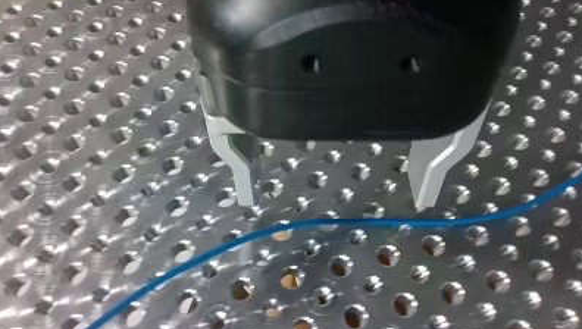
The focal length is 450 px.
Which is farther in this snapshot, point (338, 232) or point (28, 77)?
point (28, 77)

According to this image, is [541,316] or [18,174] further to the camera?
[18,174]

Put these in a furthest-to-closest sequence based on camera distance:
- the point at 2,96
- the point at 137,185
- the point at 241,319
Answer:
the point at 2,96 → the point at 137,185 → the point at 241,319

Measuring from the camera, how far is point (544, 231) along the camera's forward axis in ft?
0.62

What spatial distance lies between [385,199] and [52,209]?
139mm

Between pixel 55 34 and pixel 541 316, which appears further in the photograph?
pixel 55 34

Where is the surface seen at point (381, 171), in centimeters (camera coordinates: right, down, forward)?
(4.1, 0.3, 20.0)

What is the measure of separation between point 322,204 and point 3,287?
126 millimetres

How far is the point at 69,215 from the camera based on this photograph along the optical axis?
0.604 feet

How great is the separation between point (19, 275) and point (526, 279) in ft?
0.65

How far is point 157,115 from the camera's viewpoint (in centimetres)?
21.1

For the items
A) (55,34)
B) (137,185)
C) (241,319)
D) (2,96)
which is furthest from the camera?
(55,34)

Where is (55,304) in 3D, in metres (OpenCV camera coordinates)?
(-0.087, 0.052, 0.166)

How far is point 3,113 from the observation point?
0.679 feet

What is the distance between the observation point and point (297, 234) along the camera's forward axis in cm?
18.4

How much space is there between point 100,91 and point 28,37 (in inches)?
2.10

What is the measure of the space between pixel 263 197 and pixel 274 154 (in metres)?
0.02

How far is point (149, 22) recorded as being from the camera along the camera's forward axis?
0.785 ft

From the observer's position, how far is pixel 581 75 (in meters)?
0.23

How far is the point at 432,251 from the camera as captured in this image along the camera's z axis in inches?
7.19

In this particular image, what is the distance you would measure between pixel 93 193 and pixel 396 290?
0.428 feet

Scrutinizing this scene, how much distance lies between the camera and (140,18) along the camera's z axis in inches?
9.48

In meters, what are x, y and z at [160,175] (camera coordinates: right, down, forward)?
(-0.056, 0.005, 0.195)
